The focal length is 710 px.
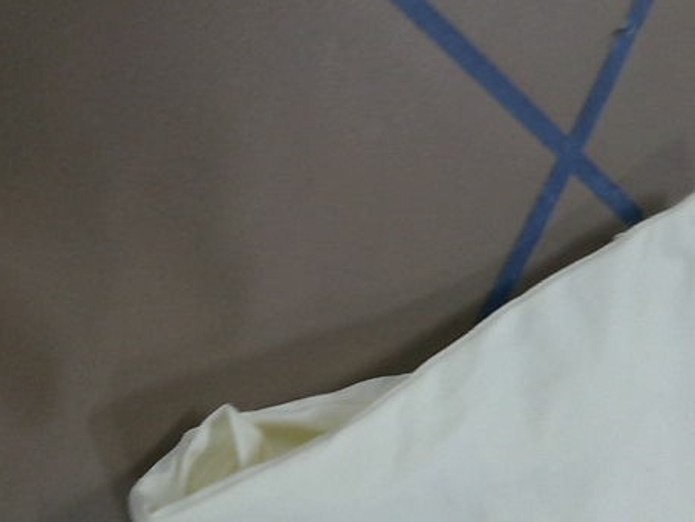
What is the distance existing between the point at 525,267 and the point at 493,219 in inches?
0.98

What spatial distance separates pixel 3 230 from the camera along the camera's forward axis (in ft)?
0.600

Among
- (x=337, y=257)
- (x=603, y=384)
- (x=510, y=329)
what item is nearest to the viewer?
(x=337, y=257)

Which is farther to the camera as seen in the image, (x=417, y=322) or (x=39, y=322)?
(x=417, y=322)

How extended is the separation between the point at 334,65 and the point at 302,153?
3.0 centimetres

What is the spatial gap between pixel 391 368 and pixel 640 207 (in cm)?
13.5

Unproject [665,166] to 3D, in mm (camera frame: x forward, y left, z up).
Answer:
(314, -134, 40)

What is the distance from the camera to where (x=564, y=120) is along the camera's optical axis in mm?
282

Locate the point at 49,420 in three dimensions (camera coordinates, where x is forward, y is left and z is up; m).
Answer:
(0.193, 0.084, -0.045)

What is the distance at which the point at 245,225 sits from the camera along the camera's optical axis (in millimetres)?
218

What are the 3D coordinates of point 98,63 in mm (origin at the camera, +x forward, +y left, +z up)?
(192, 68, 54)

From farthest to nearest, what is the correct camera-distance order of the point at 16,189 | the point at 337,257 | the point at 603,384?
the point at 603,384 → the point at 337,257 → the point at 16,189

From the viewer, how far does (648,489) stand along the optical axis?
0.317 m

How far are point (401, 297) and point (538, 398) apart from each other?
70mm

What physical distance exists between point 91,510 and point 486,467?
13.9 cm

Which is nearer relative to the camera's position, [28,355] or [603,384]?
[28,355]

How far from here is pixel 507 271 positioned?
274mm

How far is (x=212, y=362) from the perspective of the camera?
0.217m

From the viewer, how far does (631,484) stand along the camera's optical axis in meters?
0.310

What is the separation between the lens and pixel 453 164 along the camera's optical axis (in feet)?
0.843

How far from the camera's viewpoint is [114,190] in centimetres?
19.7

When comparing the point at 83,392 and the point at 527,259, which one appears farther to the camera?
the point at 527,259

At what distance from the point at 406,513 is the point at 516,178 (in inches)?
5.04
